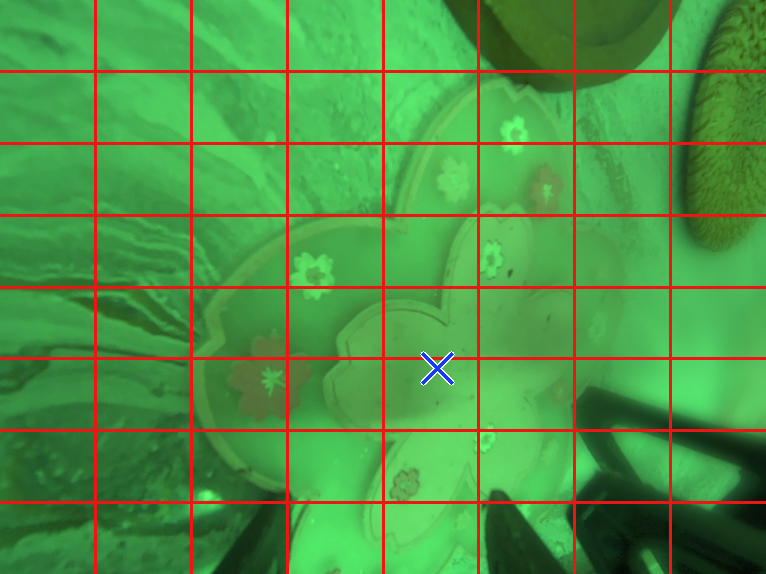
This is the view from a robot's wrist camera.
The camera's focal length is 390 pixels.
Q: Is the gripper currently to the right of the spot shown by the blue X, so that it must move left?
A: no
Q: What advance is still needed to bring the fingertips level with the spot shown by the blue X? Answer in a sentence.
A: The spot shown by the blue X is 0.028 meters ahead.
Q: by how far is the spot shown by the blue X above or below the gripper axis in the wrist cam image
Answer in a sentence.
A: Moving 0.019 meters up aligns it.
